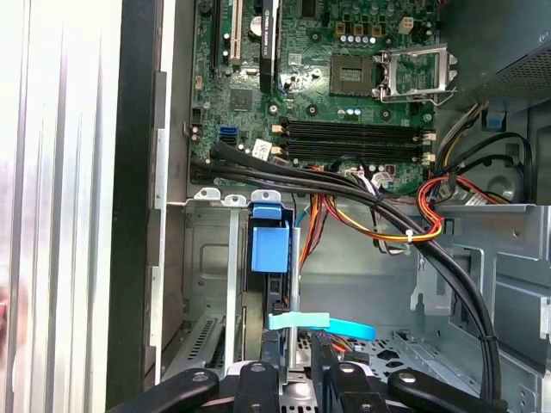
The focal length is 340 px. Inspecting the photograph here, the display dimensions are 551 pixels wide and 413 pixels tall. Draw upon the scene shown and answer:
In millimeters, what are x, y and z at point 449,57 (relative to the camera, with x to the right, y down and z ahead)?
(165, -145, 319)

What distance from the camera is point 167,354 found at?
25.5cm

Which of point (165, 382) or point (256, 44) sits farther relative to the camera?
point (256, 44)

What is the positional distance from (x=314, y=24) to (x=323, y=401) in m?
0.34

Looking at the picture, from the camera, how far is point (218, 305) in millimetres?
353

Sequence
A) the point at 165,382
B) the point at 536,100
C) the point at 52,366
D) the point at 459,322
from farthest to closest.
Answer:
the point at 52,366
the point at 536,100
the point at 459,322
the point at 165,382

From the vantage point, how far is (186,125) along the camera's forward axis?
32.7cm

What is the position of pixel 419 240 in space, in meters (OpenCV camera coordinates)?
(0.110, 0.023, 0.259)

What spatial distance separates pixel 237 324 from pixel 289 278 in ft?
0.14

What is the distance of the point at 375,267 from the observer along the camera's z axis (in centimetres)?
36.3

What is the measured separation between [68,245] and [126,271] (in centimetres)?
21.6

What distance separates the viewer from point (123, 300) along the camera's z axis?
181 millimetres

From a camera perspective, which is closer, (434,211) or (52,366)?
(434,211)

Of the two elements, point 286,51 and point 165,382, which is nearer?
point 165,382

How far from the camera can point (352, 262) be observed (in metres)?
0.36

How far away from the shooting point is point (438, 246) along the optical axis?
0.864ft

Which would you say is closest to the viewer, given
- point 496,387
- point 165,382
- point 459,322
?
point 165,382

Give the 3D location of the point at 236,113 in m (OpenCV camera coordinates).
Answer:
(-0.039, -0.097, 0.340)

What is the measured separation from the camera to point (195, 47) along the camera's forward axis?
13.32 inches

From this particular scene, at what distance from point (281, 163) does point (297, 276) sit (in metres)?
0.10

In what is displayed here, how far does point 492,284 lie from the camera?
0.811ft

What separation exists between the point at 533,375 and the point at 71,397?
0.41 metres

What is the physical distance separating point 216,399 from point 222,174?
0.20 meters
